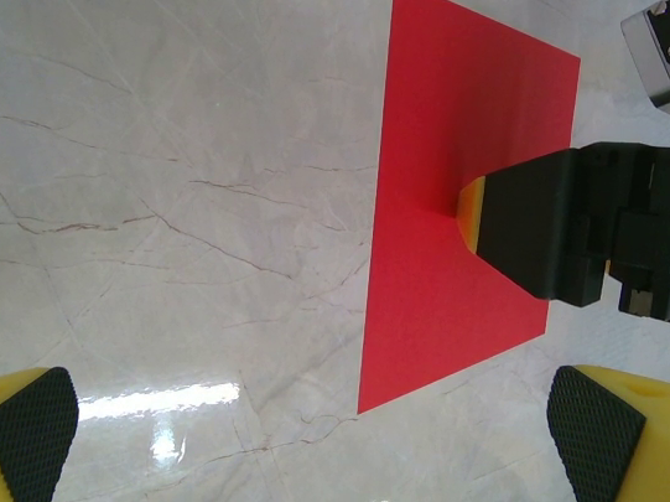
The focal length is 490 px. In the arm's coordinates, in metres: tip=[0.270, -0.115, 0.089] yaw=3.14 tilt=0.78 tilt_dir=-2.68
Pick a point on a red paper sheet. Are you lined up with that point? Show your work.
Red paper sheet: pixel (479, 94)
Spot straight below the gripper: (147, 299)
Offset right in the image ≈ 0.178 m
Offset up in the image ≈ 0.070 m
Image right, in the arm's axes = (cos(yaw), sin(yaw)) = (cos(3.14), sin(3.14)) = (-1.000, 0.002)
Image up, in the arm's axes = (-sin(yaw), cos(yaw)) = (-0.002, -1.000)
Move = offset right × image right + offset up × image up = 0.178 × (-1.000, 0.002) + 0.070 × (-0.002, -1.000) = (-0.178, -0.070) m
New position = tip + move = (0.270, -0.115) + (-0.178, -0.070) = (0.092, -0.185) m
Length of the move = √((-0.178)² + (-0.070)²) = 0.191 m
Lined up (within 0.02 m)? 0.191 ≥ 0.02, so no
